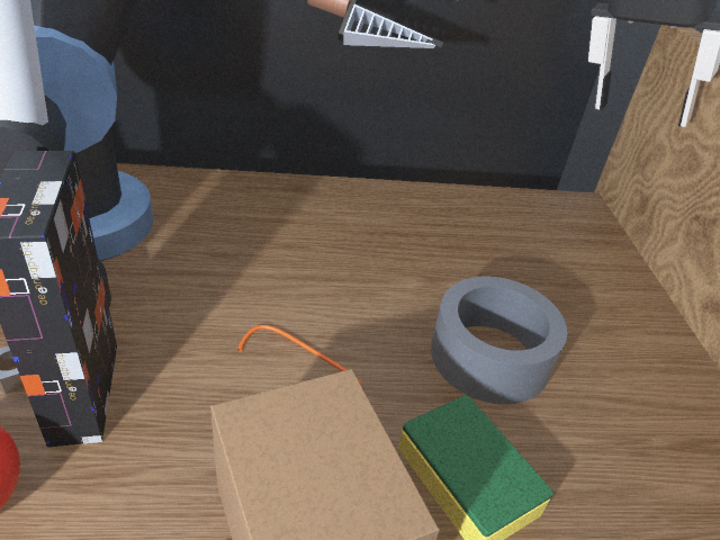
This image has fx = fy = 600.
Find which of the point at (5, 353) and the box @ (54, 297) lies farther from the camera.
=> Farther: the point at (5, 353)
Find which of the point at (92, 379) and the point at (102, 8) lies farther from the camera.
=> Farther: the point at (102, 8)
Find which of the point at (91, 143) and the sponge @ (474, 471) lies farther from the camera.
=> Farther: the point at (91, 143)
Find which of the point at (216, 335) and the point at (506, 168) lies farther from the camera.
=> Farther: the point at (506, 168)
